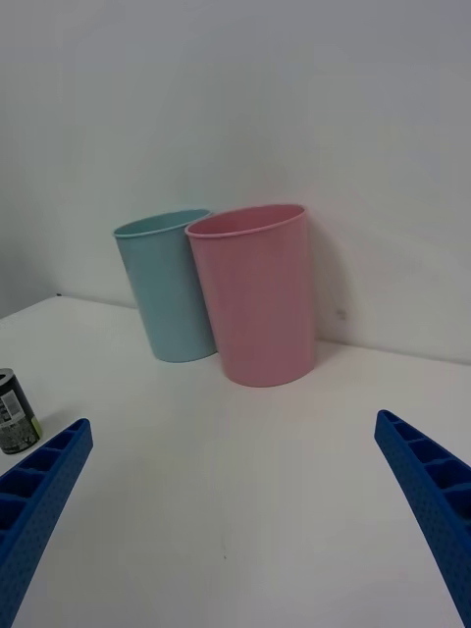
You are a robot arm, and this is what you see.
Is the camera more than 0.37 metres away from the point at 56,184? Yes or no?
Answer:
Yes
